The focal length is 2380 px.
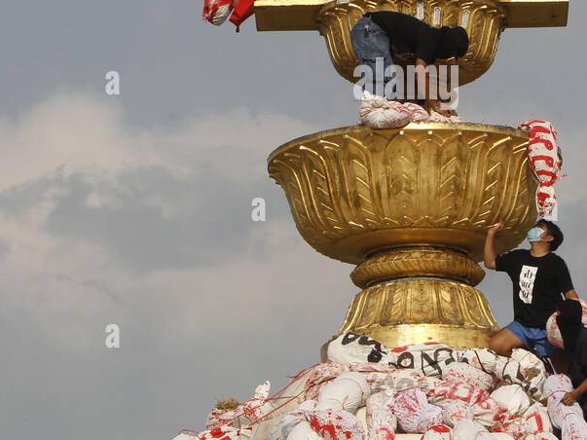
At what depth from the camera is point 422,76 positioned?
22.7 metres

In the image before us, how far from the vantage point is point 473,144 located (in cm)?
2233

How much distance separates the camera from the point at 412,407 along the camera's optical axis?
20.4 metres

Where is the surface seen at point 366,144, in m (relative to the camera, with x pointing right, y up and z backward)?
(0.69, 0.71, -22.40)

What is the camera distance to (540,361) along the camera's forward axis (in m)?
21.5

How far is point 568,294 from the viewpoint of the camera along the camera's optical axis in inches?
839

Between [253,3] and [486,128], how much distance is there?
2821 mm

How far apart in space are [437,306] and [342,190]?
4.71ft

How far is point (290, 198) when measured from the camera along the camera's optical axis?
23270mm

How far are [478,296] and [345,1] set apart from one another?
316 centimetres

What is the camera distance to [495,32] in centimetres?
2333

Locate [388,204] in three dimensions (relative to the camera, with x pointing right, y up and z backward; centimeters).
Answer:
(90, 14, -2252)

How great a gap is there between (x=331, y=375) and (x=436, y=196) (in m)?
2.10

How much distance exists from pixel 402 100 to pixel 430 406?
3606 mm

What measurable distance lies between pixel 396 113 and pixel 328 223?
1365 millimetres

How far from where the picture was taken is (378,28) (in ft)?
74.3

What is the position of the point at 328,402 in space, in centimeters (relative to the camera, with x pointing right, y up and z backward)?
(30, -156, -2050)

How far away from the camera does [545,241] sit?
2156 cm
